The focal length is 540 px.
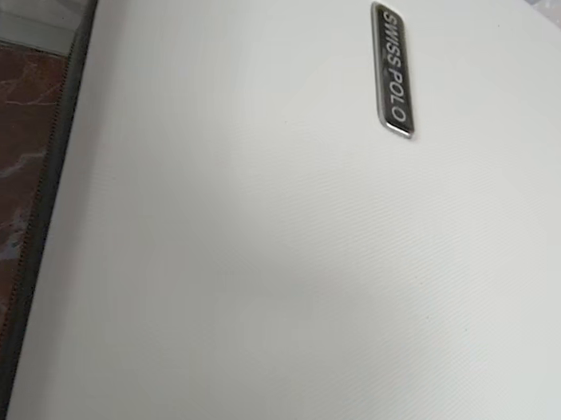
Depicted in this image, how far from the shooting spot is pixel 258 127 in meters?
0.162

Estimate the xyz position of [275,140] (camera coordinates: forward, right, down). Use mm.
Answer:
(163, 0, -18)

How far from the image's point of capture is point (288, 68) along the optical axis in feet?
0.590

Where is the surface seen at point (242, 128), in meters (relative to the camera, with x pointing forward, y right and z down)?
(0.159, -0.009, -0.021)

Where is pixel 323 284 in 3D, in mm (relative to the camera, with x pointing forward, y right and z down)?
(149, 13, 20)

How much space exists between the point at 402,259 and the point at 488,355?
4.3cm

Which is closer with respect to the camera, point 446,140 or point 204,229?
point 204,229

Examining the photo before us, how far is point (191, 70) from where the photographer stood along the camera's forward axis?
0.530 feet

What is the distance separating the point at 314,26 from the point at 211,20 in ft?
0.132

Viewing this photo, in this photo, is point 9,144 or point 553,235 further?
point 9,144

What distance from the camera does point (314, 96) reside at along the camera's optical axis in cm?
18.0

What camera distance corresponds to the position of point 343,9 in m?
0.209

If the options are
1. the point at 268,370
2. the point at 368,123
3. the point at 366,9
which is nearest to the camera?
the point at 268,370

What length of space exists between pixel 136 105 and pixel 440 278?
0.103m

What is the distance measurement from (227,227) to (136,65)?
51 millimetres

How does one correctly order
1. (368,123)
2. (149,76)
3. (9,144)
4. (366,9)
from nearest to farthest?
(149,76), (368,123), (366,9), (9,144)

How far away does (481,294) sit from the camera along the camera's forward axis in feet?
0.588

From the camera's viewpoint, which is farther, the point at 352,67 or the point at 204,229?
the point at 352,67

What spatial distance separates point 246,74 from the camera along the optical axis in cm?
16.9

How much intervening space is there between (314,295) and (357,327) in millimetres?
15

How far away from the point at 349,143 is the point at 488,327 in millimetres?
76

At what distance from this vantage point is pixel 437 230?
0.182 metres

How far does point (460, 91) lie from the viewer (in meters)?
0.228
